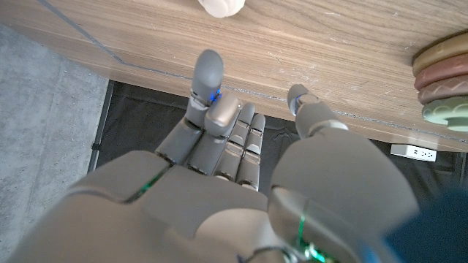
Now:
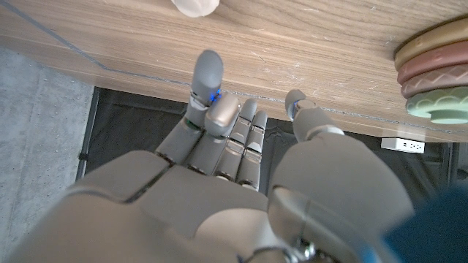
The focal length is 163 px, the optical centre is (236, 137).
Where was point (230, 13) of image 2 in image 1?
[252, 14]
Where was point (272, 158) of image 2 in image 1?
[278, 158]
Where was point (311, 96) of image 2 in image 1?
[323, 98]
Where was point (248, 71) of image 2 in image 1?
[262, 71]
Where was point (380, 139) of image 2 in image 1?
[390, 145]
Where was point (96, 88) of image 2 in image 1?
[110, 81]
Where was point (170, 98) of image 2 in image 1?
[181, 94]
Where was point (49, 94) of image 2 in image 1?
[68, 85]
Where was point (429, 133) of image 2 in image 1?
[442, 141]
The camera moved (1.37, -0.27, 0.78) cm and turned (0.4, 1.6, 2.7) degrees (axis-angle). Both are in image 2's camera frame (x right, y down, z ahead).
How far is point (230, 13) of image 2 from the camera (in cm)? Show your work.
Match in image 1: (252, 14)
Lens distortion: small, but non-square pixels can throw off triangulation
Estimated depth ~ 18.4 cm
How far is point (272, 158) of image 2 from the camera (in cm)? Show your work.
Match in image 1: (278, 158)
Lens distortion: small
Corrected for the turn = (278, 158) rotated by (-0.4, -1.6, -2.7) degrees = (274, 157)
Shift in x = 274 - 272 = 2 px, too small to triangulate
Estimated depth ~ 72.0 cm
